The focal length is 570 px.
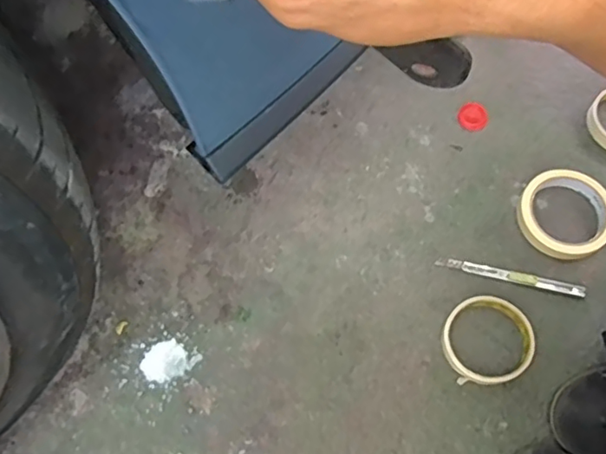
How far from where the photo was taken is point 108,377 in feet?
1.850

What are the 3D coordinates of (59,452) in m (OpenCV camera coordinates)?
(-0.226, 0.210, 0.542)

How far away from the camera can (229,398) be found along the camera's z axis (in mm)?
553

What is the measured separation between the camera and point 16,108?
0.904ft

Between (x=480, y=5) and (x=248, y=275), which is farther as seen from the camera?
(x=248, y=275)

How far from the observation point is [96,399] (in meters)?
0.558

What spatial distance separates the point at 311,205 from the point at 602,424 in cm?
35.6

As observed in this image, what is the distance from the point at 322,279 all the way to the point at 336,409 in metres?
0.130

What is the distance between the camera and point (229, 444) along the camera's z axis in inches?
21.03

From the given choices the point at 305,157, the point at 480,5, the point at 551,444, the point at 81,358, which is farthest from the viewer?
the point at 305,157

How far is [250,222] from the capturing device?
622mm

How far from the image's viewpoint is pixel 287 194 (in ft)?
2.083

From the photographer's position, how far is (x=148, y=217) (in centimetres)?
63.0

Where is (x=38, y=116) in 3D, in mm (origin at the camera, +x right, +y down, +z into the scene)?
(-132, -55, 293)

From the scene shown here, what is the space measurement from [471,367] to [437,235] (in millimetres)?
142

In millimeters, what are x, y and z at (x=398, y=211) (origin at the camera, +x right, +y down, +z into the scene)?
(105, -17, 618)

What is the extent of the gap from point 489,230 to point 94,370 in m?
0.426

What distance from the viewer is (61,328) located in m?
0.401

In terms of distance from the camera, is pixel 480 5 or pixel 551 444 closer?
pixel 480 5

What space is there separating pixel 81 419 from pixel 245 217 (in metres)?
0.254

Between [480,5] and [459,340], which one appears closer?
[480,5]

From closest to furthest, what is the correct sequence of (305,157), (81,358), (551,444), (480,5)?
1. (480,5)
2. (551,444)
3. (81,358)
4. (305,157)

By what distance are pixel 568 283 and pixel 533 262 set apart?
40 millimetres
